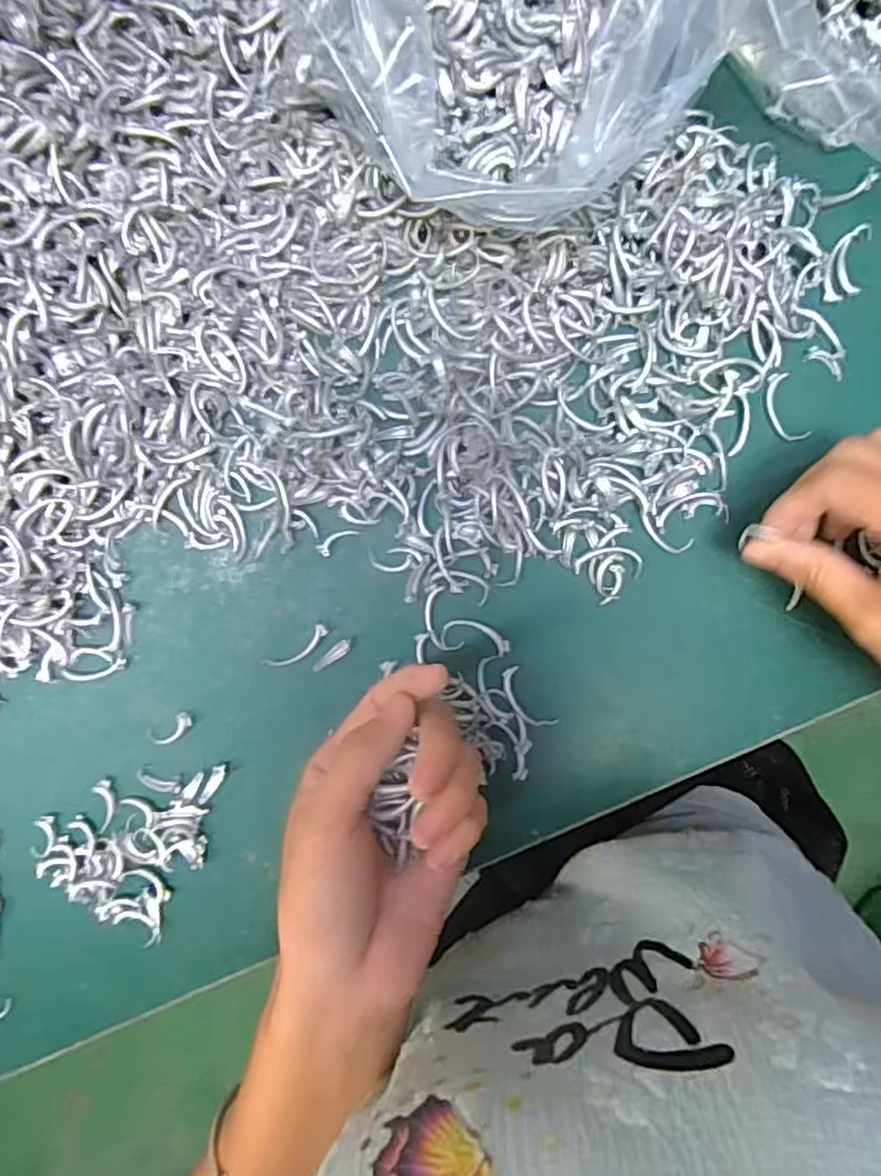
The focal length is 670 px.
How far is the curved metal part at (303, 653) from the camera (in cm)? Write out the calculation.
Edge pixels: (270, 667), (326, 626)
Actual size ≈ 3.2 cm
Apparent size = √((326 − 270)² + (667 − 626)²) = 69 px
Distance from the camera = focal length × actual size / apparent size = 670 × 3.2 / 69 = 31.1 cm
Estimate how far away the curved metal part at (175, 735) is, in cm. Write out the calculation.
Edge pixels: (157, 746), (190, 714)
Actual size ≈ 2.1 cm
Apparent size = √((190 − 157)² + (746 − 714)²) = 46 px
Distance from the camera = focal length × actual size / apparent size = 670 × 2.1 / 46 = 30.6 cm
